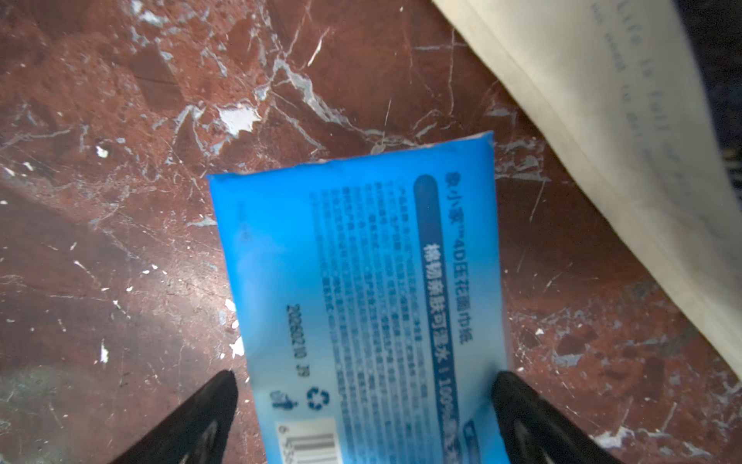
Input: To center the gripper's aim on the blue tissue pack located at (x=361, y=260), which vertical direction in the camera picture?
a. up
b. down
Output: a. up
